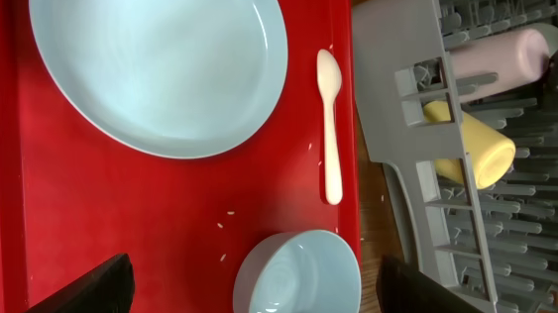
Q1. Were the yellow cup exchanged with an item placed at the very middle of the picture, in which direction, left or right, would the yellow cup be carried?
A1. left

Q2. Would nudging the camera rightward bring the yellow cup closer to the middle of the view?
A2. yes

